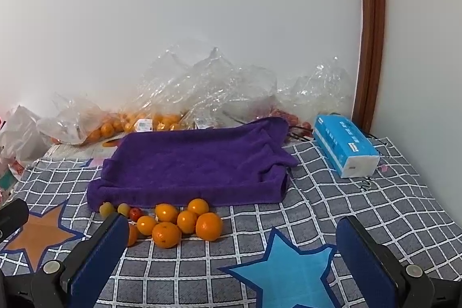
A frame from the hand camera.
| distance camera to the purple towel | 49.6cm |
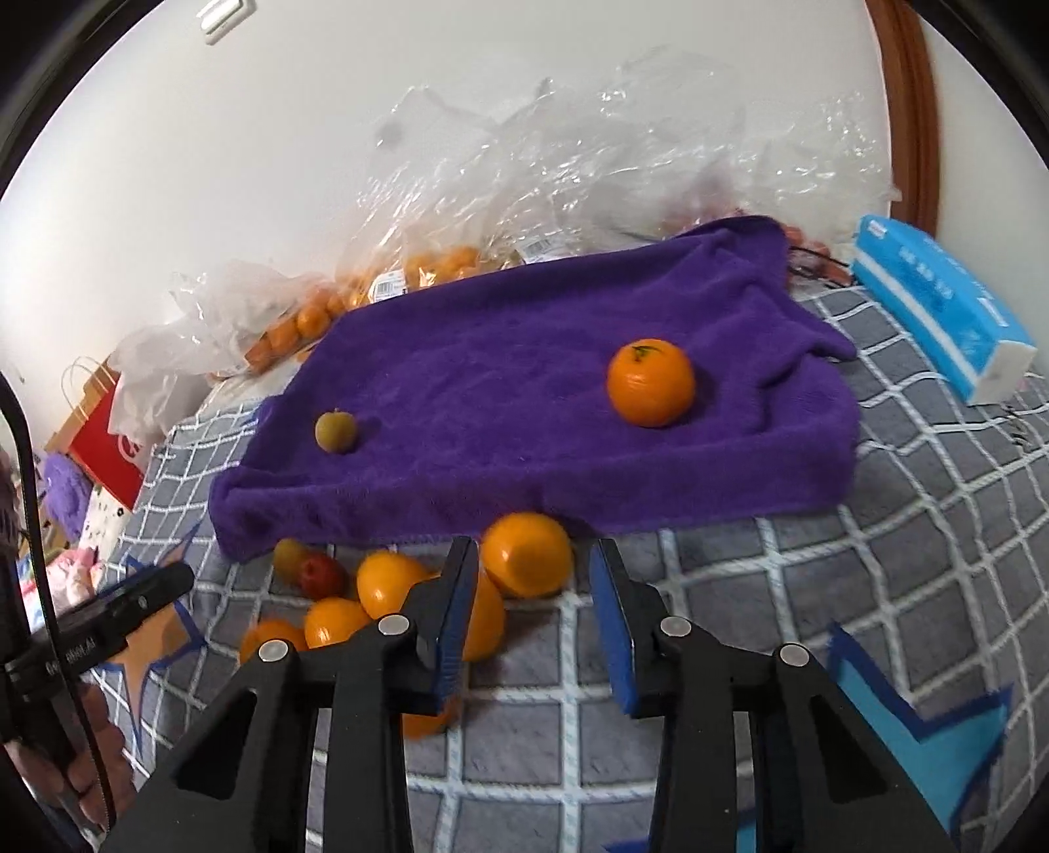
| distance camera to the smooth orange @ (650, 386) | 17.4cm |
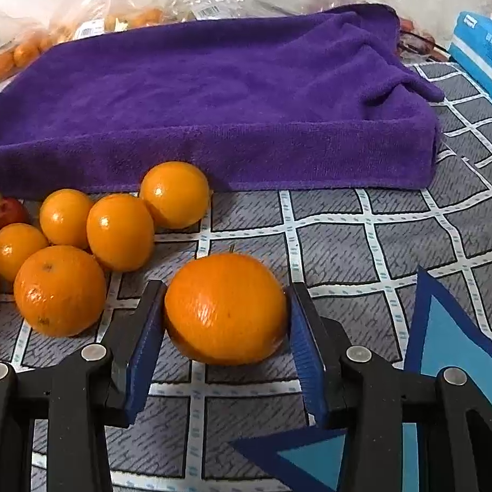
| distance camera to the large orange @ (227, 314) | 9.2cm |
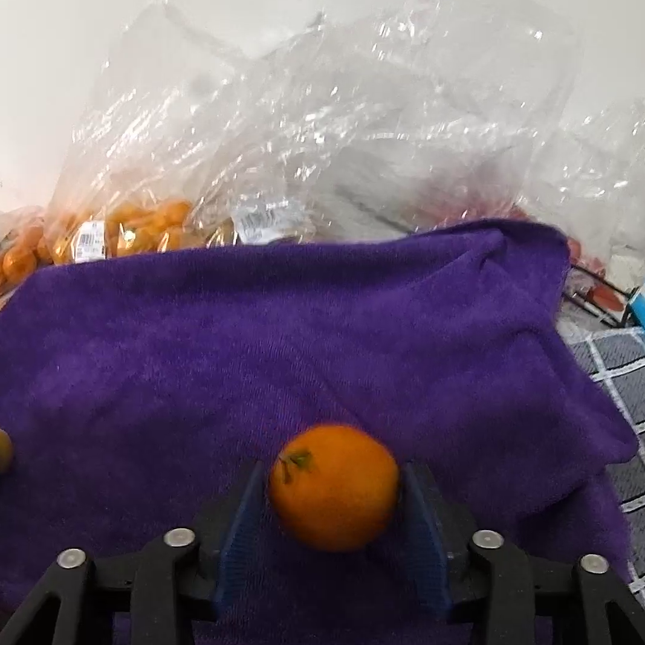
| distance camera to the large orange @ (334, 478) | 9.6cm |
